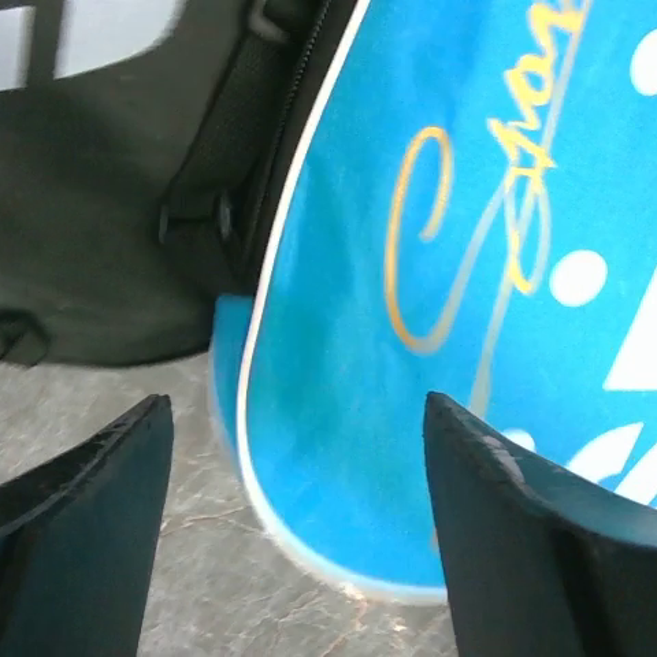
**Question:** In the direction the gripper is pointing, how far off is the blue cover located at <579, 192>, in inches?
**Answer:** 2.7 inches

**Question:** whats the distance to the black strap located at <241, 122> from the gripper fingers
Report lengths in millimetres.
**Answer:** 89 millimetres

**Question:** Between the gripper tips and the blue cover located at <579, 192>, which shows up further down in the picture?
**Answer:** the gripper tips

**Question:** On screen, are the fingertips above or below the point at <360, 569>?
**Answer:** above

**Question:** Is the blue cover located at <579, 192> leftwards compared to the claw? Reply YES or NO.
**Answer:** NO

